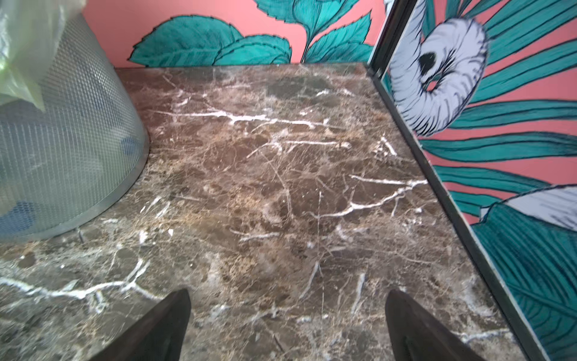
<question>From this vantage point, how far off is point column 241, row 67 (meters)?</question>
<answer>0.413</answer>
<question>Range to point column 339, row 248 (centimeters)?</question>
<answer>24.6</answer>
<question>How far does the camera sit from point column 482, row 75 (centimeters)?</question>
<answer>28.6</answer>
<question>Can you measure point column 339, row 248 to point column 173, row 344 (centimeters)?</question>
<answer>19.8</answer>
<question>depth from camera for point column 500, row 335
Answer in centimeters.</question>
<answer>21.1</answer>
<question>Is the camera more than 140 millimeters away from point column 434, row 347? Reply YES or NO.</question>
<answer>NO.</answer>
